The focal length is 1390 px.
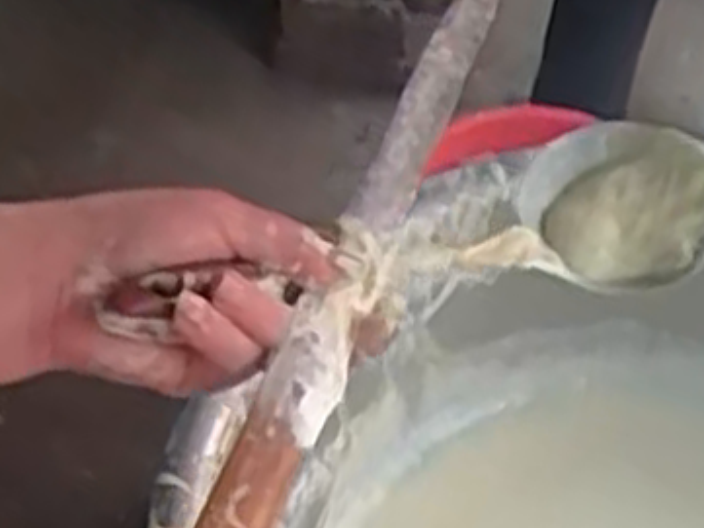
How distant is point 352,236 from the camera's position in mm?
524

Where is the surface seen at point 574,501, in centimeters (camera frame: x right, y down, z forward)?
(15.2, 16.3, 94.9)

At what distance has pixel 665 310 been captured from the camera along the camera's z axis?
0.971m

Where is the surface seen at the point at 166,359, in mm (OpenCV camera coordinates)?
(-64, 33, 479)

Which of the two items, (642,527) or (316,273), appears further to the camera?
(642,527)

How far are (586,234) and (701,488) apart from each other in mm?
365

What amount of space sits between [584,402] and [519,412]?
0.149 feet

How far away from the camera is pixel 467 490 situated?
0.953 metres

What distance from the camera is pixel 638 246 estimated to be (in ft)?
2.117

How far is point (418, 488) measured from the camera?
0.959 metres

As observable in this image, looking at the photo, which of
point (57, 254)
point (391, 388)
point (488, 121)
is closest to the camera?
point (57, 254)

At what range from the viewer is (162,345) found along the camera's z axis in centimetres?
47.4

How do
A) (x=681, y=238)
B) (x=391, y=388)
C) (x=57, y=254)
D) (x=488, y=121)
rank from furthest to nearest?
1. (x=488, y=121)
2. (x=391, y=388)
3. (x=681, y=238)
4. (x=57, y=254)

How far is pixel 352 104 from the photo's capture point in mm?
1927

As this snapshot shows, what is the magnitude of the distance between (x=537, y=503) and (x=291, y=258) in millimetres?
501

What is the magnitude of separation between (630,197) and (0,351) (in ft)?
1.071

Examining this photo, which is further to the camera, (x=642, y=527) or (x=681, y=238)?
(x=642, y=527)

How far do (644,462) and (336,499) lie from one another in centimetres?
21.7

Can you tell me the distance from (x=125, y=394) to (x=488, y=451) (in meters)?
0.801

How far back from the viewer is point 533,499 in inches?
37.19

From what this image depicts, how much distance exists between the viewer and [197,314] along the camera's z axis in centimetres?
46.8

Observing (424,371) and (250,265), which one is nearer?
(250,265)

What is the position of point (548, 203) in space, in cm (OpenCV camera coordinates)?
(9.5, -2.9, 67.8)
